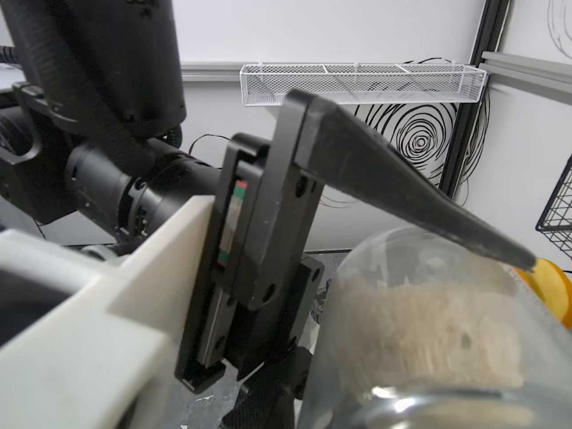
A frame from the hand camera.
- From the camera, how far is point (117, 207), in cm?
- 13.3 centimetres
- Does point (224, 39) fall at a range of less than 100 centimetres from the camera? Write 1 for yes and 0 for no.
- 1
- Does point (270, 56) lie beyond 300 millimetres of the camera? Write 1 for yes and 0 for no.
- 1
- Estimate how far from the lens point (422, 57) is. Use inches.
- 23.7 inches
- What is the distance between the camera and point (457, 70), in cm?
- 57.1 centimetres
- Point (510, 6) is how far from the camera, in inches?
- 21.2 inches
